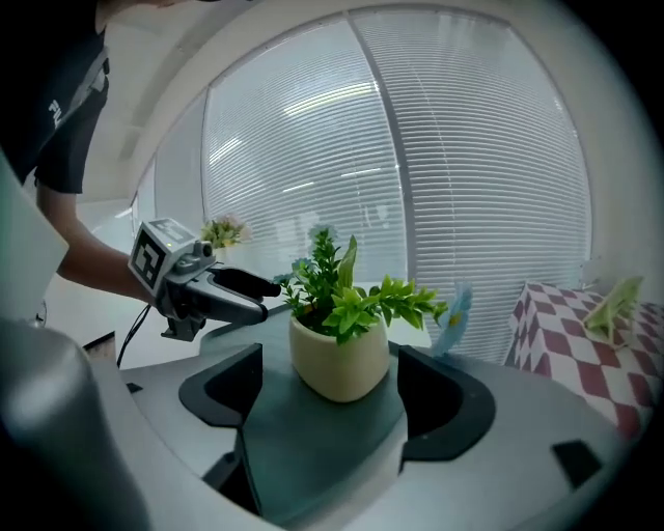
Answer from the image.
Camera-to-pixel (196, 322) range? In millimeters, please. Roughly is fine.
151 millimeters

Camera-to-pixel (243, 210) range? In millimeters, please. Roughly is fine.
687 millimeters

Camera-to-pixel (388, 163) range? In millimeters, please. Roughly is fine.
478 millimeters

Camera-to-pixel (347, 130) range? In millimeters, please. Roughly is fine.
478 millimeters

Camera-to-pixel (393, 200) range? In millimeters, please. Roughly is fine.
510 millimeters

Camera-to-pixel (192, 297) range? In millimeters, please. Roughly is fine.
138 millimeters

What distance is pixel (363, 246) from the camera at? In millimeters, please. Roughly is fine.
582 millimeters

Not the pixel distance, the real one: how far is pixel (363, 246) from pixel (192, 297)? In millimeters, please. Roughly is fine.
535 millimeters

